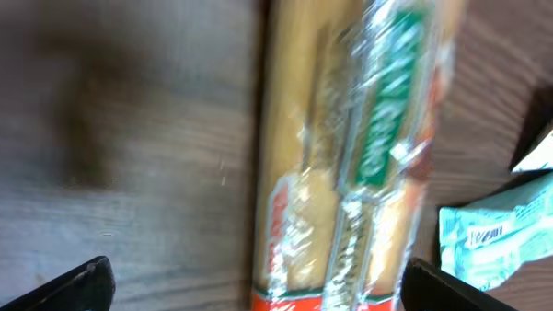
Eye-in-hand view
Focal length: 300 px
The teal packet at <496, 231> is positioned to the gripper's right.
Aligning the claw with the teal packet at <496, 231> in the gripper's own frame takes 17.2 centimeters to the right and 6.1 centimeters down.
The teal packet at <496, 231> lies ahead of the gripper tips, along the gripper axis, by 10.2 centimeters.
